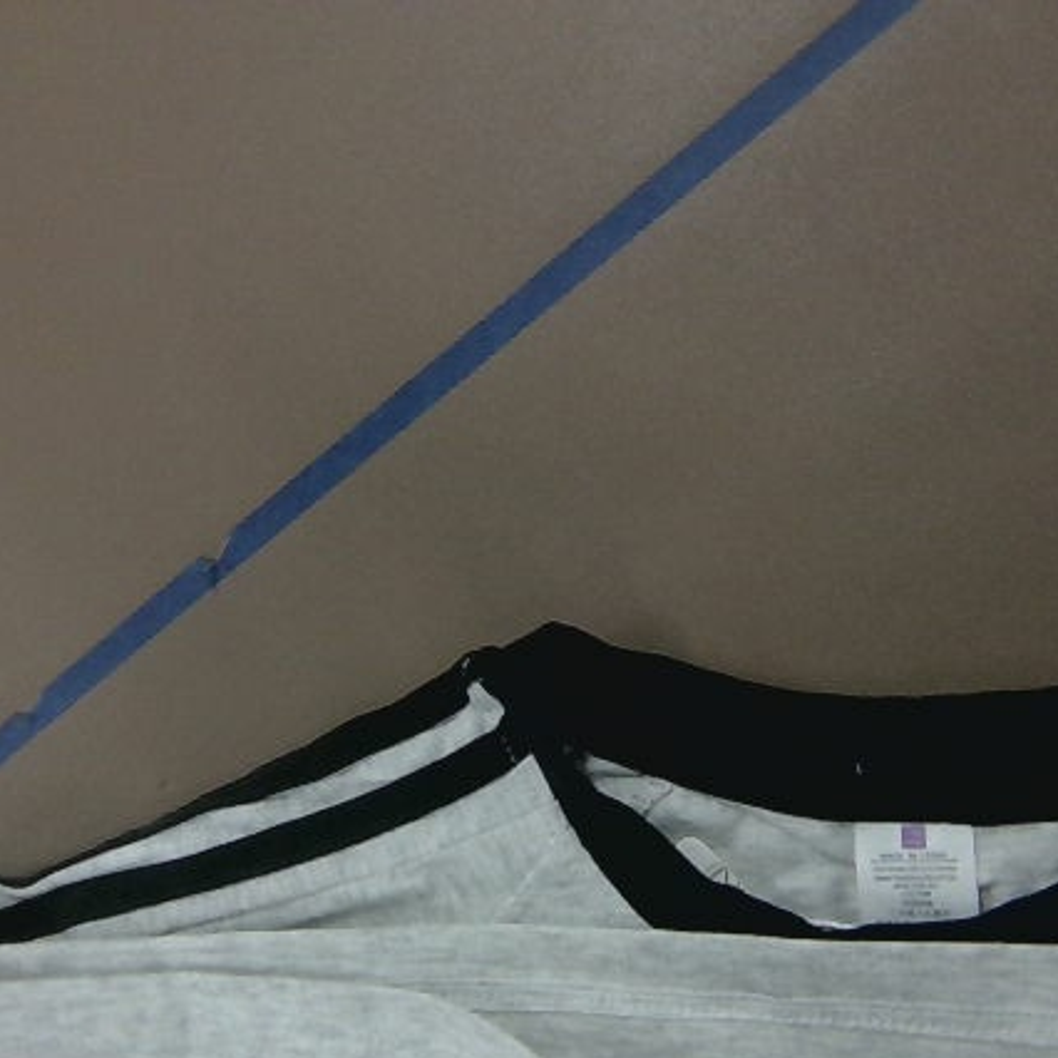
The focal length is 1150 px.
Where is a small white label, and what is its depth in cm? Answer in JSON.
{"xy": [917, 868], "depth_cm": 25.8}
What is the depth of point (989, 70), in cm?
26.9
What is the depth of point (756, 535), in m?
0.277
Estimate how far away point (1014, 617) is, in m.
0.258
